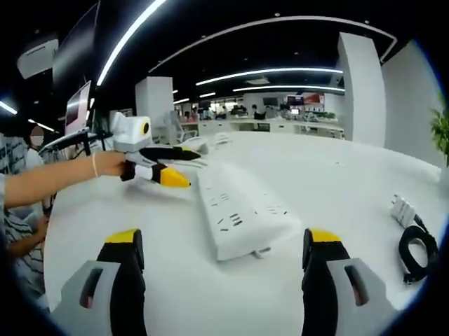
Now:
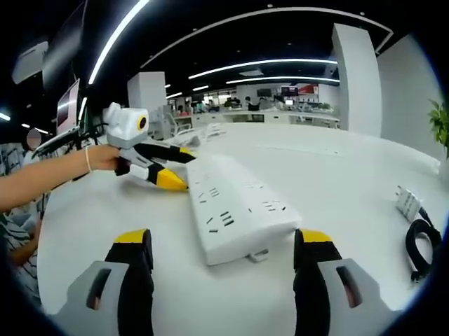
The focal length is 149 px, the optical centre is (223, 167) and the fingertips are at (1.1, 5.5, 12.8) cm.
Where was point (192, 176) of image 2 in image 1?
[203, 181]
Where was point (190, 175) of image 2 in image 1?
[201, 181]
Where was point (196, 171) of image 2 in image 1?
[206, 178]
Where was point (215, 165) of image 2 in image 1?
[223, 172]
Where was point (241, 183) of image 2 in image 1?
[248, 189]
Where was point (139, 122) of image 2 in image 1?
[143, 128]
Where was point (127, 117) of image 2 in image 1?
[132, 124]
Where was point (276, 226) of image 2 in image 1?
[279, 227]
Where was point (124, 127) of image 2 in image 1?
[129, 133]
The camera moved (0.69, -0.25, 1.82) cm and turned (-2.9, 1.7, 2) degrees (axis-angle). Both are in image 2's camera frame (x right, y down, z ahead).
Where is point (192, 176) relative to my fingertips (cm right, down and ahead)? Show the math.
In image 1: (203, 181)
Lens distortion: small
With the camera's turn undone = (203, 181) rotated by (2.9, -1.7, -2) degrees = (199, 174)
Parallax in x = 199 − 192 = 7 px, too small to triangulate
Estimated depth ≈ 23.8 cm
Right of the camera = (x − centre x) × depth ÷ focal length = (192 − 223) × 23.8 ÷ 149 = -5.0 cm
Down from the camera = (y − centre y) × depth ÷ focal length = (176 − 167) × 23.8 ÷ 149 = 1.4 cm
Offset = (right, down, depth) − fingertips = (-5.0, 1.4, 23.8) − (1.1, 5.5, 12.8) = (-6.1, -4.1, 11.0) cm
Between the fingers? no
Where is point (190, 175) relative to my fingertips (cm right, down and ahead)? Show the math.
In image 1: (201, 181)
Lens distortion: small
With the camera's turn undone = (201, 181) rotated by (2.9, -1.7, -2) degrees = (197, 174)
Parallax in x = 197 − 190 = 7 px, too small to triangulate
Estimated depth ≈ 24.3 cm
Right of the camera = (x − centre x) × depth ÷ focal length = (190 − 223) × 24.3 ÷ 149 = -5.4 cm
Down from the camera = (y − centre y) × depth ÷ focal length = (175 − 167) × 24.3 ÷ 149 = 1.3 cm
Offset = (right, down, depth) − fingertips = (-5.4, 1.3, 24.3) − (1.1, 5.5, 12.8) = (-6.5, -4.2, 11.5) cm
Between the fingers? no
